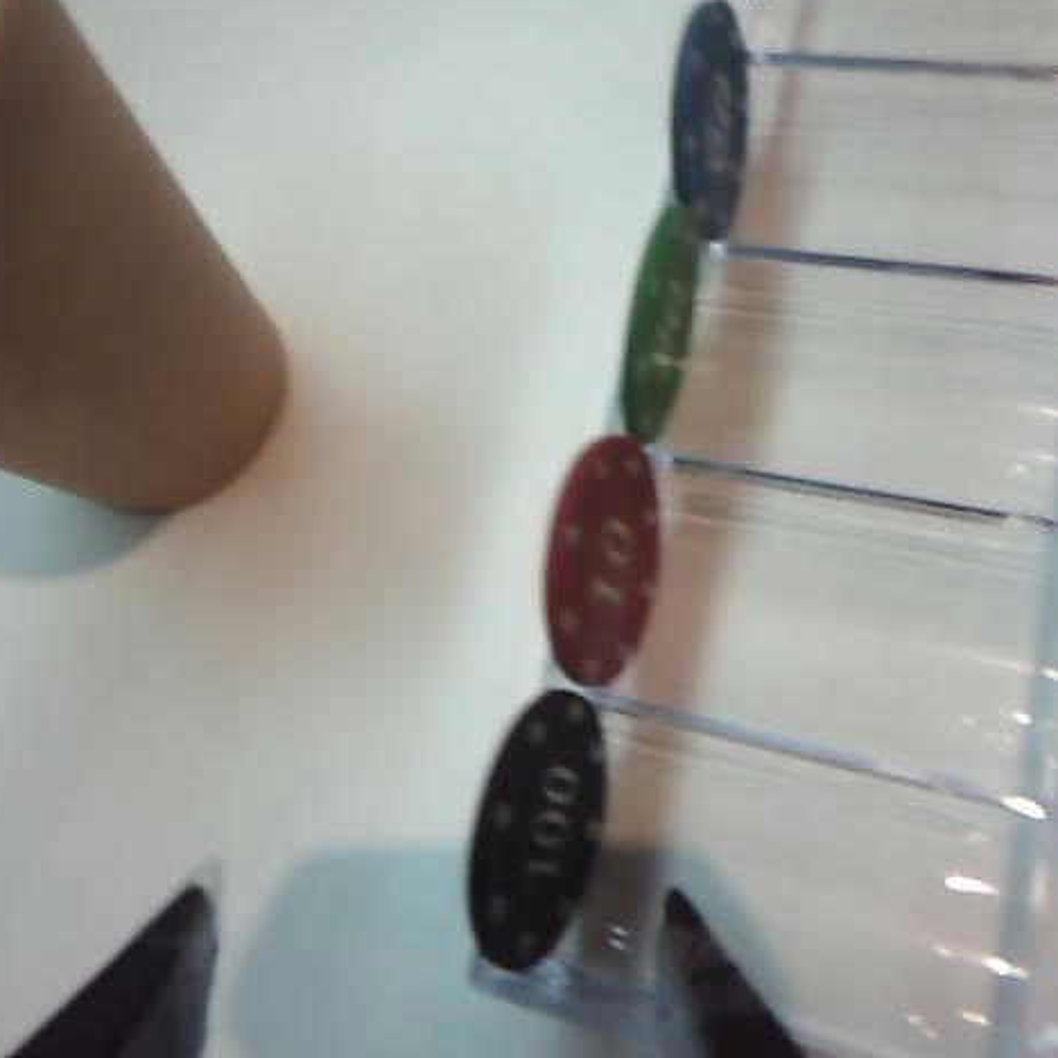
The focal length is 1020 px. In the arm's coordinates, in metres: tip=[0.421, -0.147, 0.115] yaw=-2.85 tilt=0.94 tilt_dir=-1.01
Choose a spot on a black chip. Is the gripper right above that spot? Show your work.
Black chip: pixel (543, 803)
Spot straight below the gripper: (621, 935)
Offset right in the image ≈ -0.005 m
Offset up in the image ≈ 0.016 m
Image right, in the arm's axes = (cos(yaw), sin(yaw)) = (cos(-2.85), sin(-2.85)) = (-0.958, -0.287)
Image up, in the arm's axes = (-sin(yaw), cos(yaw)) = (0.287, -0.958)
Move = offset right × image right + offset up × image up = -0.005 × (-0.958, -0.287) + 0.016 × (0.287, -0.958) = (0.009, -0.014) m
New position = tip + move = (0.421, -0.147) + (0.009, -0.014) = (0.430, -0.161) m
Distance to move = √(0.009² + (-0.014)²) = 0.017 m
Lined up (within 0.02 m)? 0.017 < 0.02, so yes
